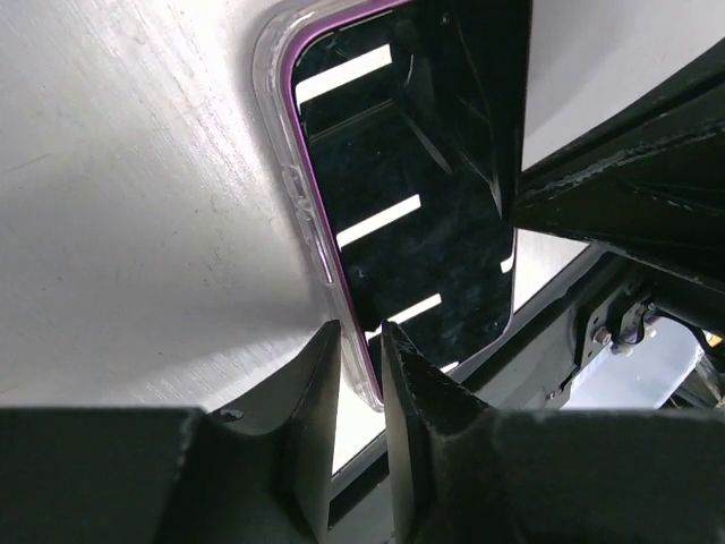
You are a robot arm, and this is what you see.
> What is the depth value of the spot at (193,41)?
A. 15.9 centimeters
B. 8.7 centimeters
B
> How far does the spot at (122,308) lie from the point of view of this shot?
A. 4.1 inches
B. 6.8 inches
A
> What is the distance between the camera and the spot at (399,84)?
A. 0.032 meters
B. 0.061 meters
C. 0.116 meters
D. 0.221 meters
C
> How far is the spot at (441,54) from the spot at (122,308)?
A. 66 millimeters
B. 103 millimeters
B
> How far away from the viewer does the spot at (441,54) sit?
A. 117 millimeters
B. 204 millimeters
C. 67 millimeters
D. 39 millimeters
A
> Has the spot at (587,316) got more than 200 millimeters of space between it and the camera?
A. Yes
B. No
A
